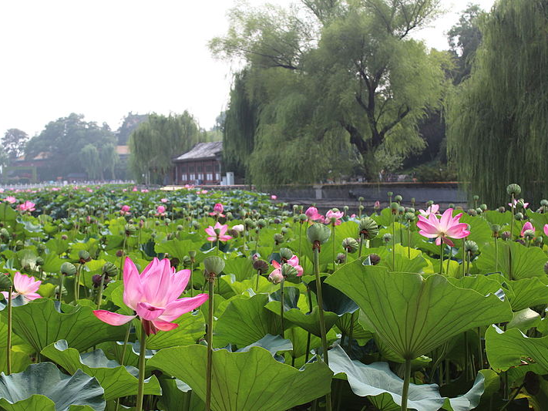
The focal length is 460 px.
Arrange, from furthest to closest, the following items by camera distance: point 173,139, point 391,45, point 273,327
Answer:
point 173,139 > point 391,45 > point 273,327

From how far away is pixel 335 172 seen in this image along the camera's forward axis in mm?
11921

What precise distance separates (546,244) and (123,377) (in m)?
1.54

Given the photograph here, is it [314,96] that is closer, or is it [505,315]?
[505,315]

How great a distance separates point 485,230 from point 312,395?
1.15 m

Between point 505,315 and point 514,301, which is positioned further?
point 514,301

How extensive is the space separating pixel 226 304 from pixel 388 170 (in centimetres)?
1739

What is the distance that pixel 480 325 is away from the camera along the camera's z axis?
53 centimetres

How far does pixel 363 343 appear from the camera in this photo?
0.74m

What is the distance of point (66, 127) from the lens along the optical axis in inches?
2343

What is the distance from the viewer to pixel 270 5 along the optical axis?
43.4ft

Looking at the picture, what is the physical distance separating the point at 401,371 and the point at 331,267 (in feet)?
1.91

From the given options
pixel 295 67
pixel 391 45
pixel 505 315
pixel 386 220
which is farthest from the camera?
pixel 295 67

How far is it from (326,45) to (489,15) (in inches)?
216

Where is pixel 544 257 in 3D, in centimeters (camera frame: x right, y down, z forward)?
(61, 12, 105)

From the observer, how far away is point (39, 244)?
5.03ft

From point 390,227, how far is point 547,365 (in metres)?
1.19

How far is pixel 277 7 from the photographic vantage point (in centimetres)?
1316

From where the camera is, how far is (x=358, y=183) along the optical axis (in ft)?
34.6

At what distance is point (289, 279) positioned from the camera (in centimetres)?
102

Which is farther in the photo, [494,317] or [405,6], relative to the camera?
[405,6]

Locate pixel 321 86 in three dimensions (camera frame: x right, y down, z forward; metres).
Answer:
(1.18, -2.93, 11.30)

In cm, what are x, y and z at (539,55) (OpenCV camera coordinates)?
(323, -183, 566)
